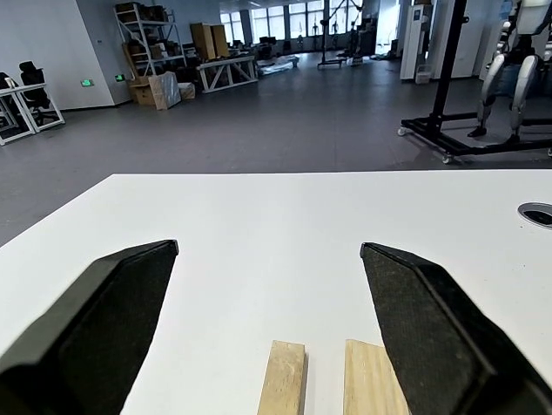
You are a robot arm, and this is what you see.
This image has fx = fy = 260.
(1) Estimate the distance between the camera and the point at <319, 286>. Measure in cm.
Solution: Estimated at 25.4cm.
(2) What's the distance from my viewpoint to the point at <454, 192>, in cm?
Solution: Close to 37.8cm.
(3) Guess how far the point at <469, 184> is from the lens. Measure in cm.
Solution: Somewhere near 39.3cm.
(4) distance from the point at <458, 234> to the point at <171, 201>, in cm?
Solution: About 40.3cm, straight-line.
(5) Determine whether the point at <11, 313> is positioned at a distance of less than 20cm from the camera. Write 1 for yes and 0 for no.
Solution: 0
